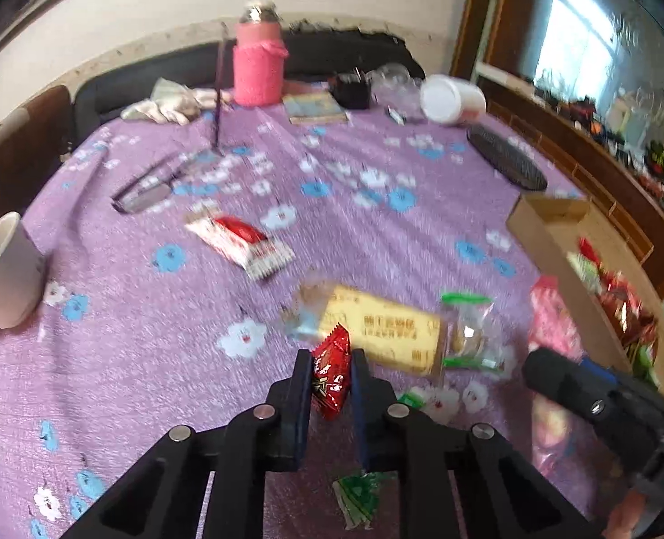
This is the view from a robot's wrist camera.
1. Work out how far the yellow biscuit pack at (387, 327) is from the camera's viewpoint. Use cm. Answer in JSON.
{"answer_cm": 14.3}
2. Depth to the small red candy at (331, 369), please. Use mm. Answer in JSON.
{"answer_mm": 111}
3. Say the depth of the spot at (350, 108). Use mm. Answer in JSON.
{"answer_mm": 387}
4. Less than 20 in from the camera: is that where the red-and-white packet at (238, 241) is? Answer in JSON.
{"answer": true}
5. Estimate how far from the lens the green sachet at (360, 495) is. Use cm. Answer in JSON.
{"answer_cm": 8.1}
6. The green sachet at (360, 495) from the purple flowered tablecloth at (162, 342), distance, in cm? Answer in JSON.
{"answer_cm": 12.8}
